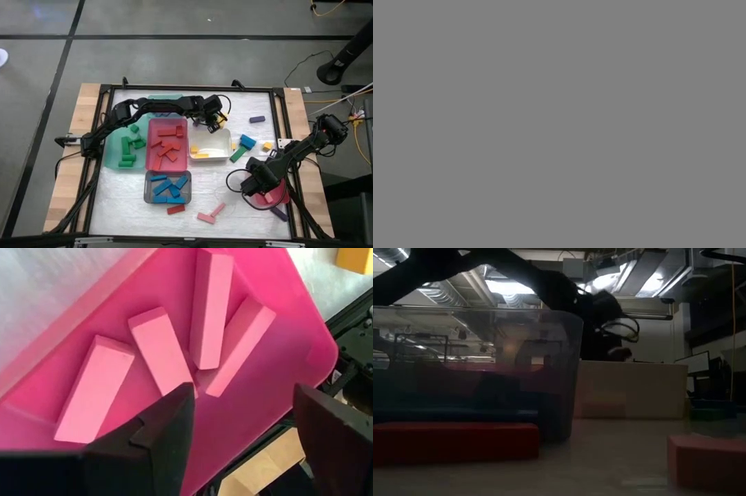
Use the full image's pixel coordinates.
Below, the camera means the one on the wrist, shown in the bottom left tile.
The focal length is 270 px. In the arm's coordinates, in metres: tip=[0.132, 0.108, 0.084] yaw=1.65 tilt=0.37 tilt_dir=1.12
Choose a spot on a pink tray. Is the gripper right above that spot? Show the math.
Pink tray: pixel (285, 316)
Where the gripper would land: (204, 323)
Gap right in the picture ≈ 0.057 m
Gap up in the picture ≈ -0.004 m
Picture right, in the arm's axes = (cos(yaw), sin(yaw)) = (cos(1.65), sin(1.65)) = (-0.079, 0.997)
Picture up, in the arm's axes = (-sin(yaw), cos(yaw)) = (-0.997, -0.079)
Move = gap right · picture right + gap up · picture up = 0.057 · (-0.079, 0.997) + (-0.004) · (-0.997, -0.079) = (-0.001, 0.057) m
Goal = tip + move = (0.132, 0.108) + (-0.001, 0.057) = (0.131, 0.165) m
Distance to move = √((-0.001)² + 0.057²) = 0.057 m
Lined up (within 0.02 m)? 0.057 ≥ 0.02, so no
